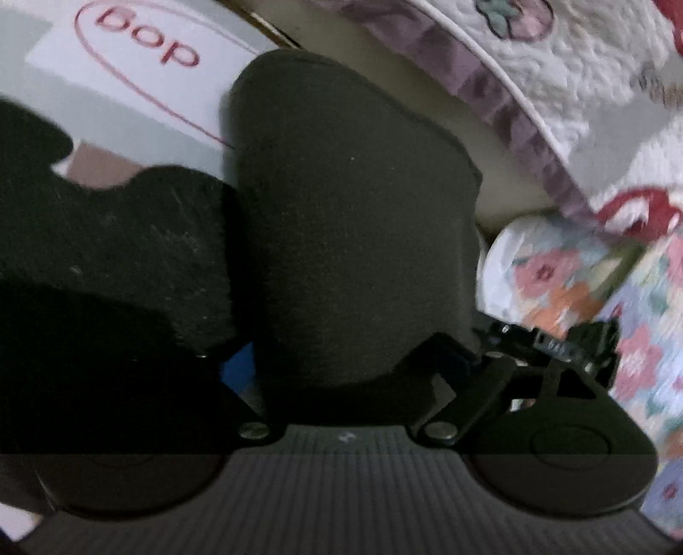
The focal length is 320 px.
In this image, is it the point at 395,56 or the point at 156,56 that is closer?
the point at 156,56

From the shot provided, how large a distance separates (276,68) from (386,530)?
0.625 ft

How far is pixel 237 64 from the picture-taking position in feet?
0.513

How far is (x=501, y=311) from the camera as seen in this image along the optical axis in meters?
0.496

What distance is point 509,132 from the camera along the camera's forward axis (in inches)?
12.26

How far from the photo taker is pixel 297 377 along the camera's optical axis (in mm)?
122

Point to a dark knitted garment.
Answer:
(350,214)

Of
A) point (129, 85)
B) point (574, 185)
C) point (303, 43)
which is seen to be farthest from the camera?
point (574, 185)

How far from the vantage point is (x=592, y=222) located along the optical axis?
0.409 metres

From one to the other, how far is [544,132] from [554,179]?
0.091 metres

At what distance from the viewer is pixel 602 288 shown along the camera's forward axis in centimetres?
53.2

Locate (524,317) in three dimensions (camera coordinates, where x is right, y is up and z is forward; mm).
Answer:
(376, -98, 589)

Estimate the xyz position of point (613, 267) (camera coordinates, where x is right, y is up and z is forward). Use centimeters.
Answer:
(58.3, 0.5, 51.3)

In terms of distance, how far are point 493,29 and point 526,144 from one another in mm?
161

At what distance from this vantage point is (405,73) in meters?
0.272

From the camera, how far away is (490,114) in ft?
0.971

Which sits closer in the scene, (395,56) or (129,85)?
(129,85)

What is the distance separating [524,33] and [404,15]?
0.381 ft
